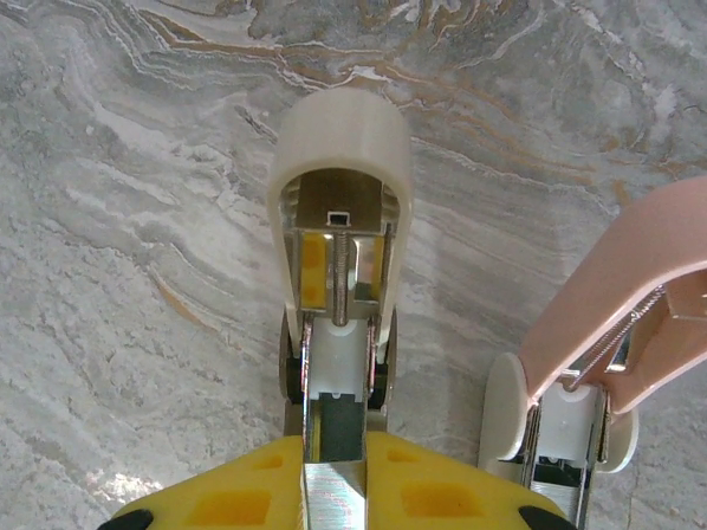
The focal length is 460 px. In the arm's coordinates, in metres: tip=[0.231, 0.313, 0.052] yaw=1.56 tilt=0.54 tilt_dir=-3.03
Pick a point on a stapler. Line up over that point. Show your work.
Stapler: pixel (341, 142)
Where the gripper would land: (339, 444)
Offset right in the picture ≈ 0.003 m
Offset up in the picture ≈ 0.052 m
Picture right, in the arm's axes = (cos(yaw), sin(yaw)) = (cos(1.56), sin(1.56)) = (0.011, 1.000)
Picture up, in the arm's axes = (-sin(yaw), cos(yaw)) = (-1.000, 0.011)
Move = offset right × picture right + offset up × picture up = 0.003 × (0.011, 1.000) + 0.052 × (-1.000, 0.011) = (-0.052, 0.004) m
Goal = tip + move = (0.231, 0.313) + (-0.052, 0.004) = (0.179, 0.317) m
Distance to move = √((-0.052)² + 0.004²) = 0.052 m
Lined up to begin with (within 0.02 m)? 0.052 ≥ 0.02, so no
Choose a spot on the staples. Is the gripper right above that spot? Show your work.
Staples: pixel (335, 506)
Where the gripper would land: (339, 444)
Offset right in the picture ≈ -0.001 m
Offset up in the picture ≈ -0.013 m
Picture right, in the arm's axes = (cos(yaw), sin(yaw)) = (cos(1.56), sin(1.56)) = (0.011, 1.000)
Picture up, in the arm's axes = (-sin(yaw), cos(yaw)) = (-1.000, 0.011)
Move = offset right × picture right + offset up × picture up = -0.001 × (0.011, 1.000) + (-0.013) × (-1.000, 0.011) = (0.013, -0.001) m
Goal = tip + move = (0.231, 0.313) + (0.013, -0.001) = (0.244, 0.312) m
Distance to move = √(0.013² + (-0.001)²) = 0.013 m
Lined up (within 0.02 m)? 0.013 < 0.02, so yes
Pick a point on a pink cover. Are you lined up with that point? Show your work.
Pink cover: pixel (624, 290)
Where the gripper would land: (339, 444)
Offset right in the picture ≈ 0.047 m
Offset up in the picture ≈ 0.032 m
Picture right, in the arm's axes = (cos(yaw), sin(yaw)) = (cos(1.56), sin(1.56)) = (0.011, 1.000)
Picture up, in the arm's axes = (-sin(yaw), cos(yaw)) = (-1.000, 0.011)
Move = offset right × picture right + offset up × picture up = 0.047 × (0.011, 1.000) + 0.032 × (-1.000, 0.011) = (-0.031, 0.047) m
Goal = tip + move = (0.231, 0.313) + (-0.031, 0.047) = (0.200, 0.360) m
Distance to move = √((-0.031)² + 0.047²) = 0.056 m
Lined up (within 0.02 m)? 0.056 ≥ 0.02, so no
